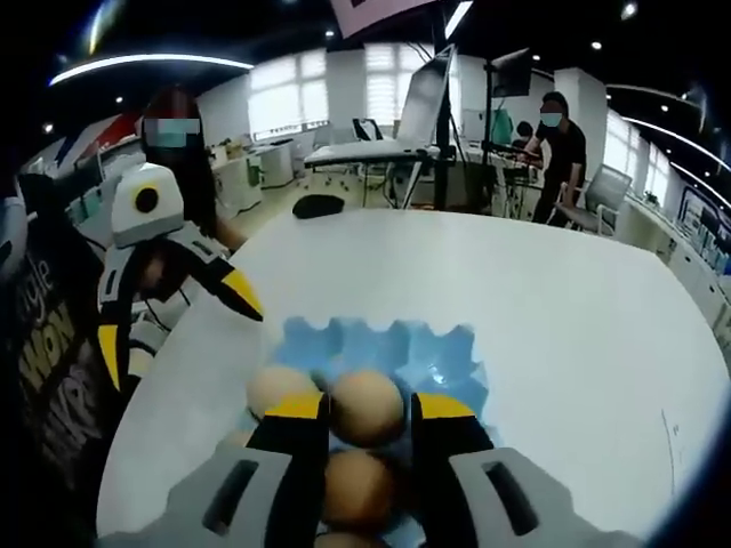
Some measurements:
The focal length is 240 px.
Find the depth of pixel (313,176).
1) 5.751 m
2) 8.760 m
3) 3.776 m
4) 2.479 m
3) 3.776 m

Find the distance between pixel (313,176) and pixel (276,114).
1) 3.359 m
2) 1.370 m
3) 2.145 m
2) 1.370 m

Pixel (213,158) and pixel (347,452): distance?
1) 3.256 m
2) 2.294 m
1) 3.256 m

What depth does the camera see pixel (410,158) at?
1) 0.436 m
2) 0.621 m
1) 0.436 m

